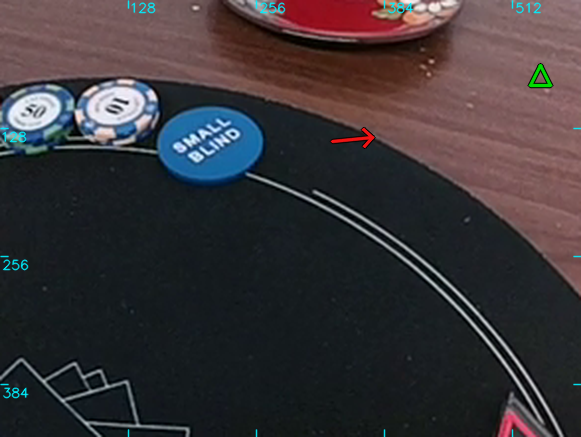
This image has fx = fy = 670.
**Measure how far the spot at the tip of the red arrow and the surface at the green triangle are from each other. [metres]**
0.129 meters.

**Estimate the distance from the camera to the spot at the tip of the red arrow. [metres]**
0.321 meters.

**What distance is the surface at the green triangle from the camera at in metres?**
0.375 meters.

